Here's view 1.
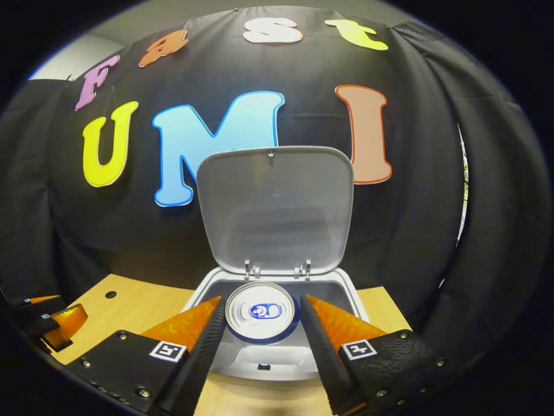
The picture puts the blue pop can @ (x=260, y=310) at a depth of 124mm.
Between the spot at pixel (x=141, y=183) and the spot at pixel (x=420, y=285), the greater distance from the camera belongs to the spot at pixel (x=420, y=285).
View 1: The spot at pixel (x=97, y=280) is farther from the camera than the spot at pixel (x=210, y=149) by 153mm.
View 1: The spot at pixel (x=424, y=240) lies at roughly 510mm from the camera.
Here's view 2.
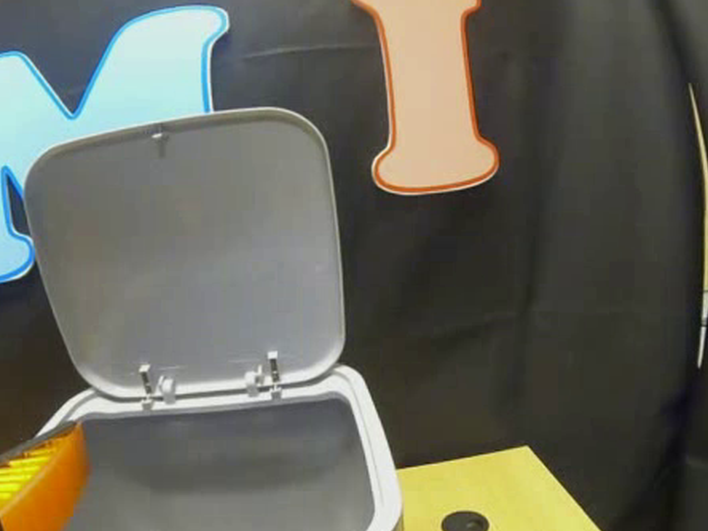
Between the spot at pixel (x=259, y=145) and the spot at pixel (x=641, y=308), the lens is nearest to the spot at pixel (x=259, y=145).
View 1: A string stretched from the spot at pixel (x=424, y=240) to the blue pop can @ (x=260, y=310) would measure 631mm.
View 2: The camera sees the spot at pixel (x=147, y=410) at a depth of 305mm.
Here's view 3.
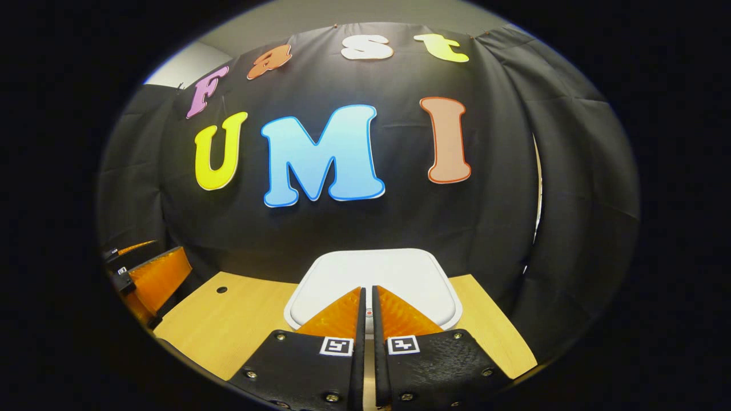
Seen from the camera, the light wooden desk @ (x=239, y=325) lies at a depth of 381mm.
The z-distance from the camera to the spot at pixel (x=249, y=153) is 456mm.
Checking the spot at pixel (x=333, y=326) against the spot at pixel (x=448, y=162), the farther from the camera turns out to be the spot at pixel (x=448, y=162).
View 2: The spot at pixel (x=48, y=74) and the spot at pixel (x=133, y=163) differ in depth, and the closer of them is the spot at pixel (x=133, y=163).
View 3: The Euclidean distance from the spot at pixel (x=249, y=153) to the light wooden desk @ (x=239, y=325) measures 586mm.
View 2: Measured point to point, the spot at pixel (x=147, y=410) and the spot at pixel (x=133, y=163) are 175mm apart.
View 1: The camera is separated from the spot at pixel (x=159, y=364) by 40mm.
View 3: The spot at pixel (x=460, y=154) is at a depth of 449mm.
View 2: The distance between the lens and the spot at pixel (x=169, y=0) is 456mm.
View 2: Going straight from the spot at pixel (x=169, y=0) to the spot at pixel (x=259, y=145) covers 335mm.
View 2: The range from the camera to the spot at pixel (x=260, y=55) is 480mm.
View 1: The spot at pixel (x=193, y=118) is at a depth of 397mm.
